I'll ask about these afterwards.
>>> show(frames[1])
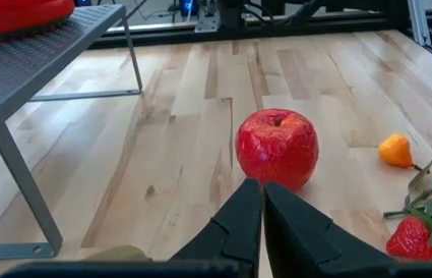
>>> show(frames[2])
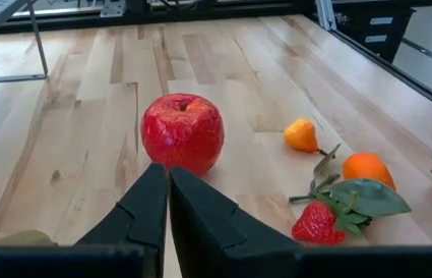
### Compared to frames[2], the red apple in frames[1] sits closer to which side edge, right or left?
Right.

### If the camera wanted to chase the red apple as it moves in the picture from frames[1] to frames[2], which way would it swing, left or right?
Left.

